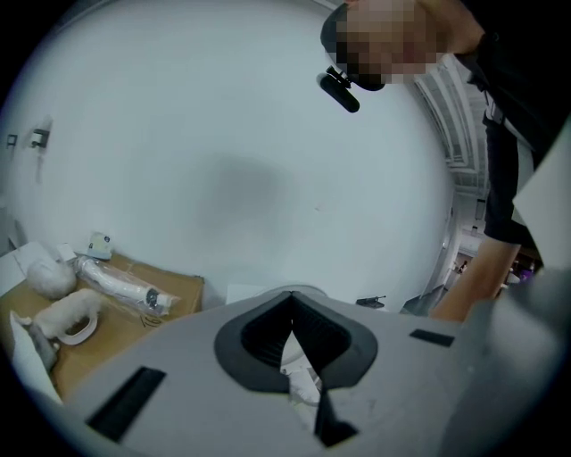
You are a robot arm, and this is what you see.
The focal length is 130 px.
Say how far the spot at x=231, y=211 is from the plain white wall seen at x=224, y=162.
6.8 inches

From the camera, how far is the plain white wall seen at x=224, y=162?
16.0 inches

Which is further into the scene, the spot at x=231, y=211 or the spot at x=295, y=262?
the spot at x=295, y=262

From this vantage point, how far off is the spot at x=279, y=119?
17.0 inches

